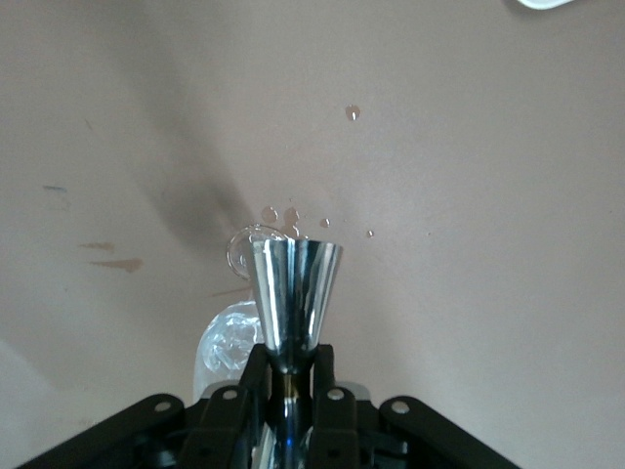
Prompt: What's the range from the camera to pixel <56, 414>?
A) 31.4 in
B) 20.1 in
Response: B

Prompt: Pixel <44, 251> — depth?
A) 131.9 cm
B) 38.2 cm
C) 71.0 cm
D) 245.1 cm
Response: B

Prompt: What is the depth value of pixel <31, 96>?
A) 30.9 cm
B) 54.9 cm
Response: A

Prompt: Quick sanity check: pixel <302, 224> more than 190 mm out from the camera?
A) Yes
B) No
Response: A

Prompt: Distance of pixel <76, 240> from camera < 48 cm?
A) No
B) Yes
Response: B

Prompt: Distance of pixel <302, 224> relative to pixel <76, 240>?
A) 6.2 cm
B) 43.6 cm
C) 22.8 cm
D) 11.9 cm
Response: C

